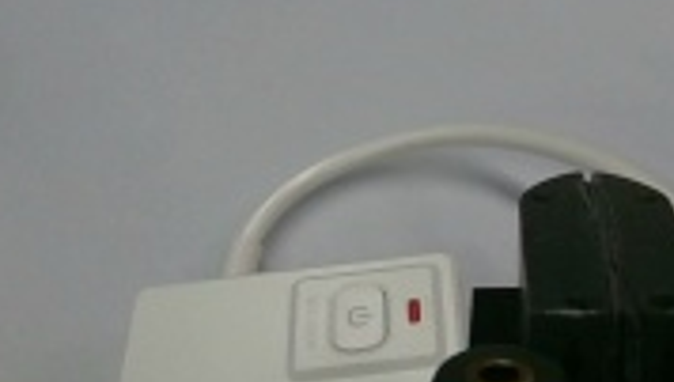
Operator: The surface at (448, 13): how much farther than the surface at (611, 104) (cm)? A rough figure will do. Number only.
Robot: 4
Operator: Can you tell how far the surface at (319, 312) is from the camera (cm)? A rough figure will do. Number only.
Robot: 21
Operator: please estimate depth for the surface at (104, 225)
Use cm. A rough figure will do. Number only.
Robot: 28
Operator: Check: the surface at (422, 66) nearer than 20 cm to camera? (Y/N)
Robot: N.
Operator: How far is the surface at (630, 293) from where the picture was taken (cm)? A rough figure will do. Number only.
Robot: 8
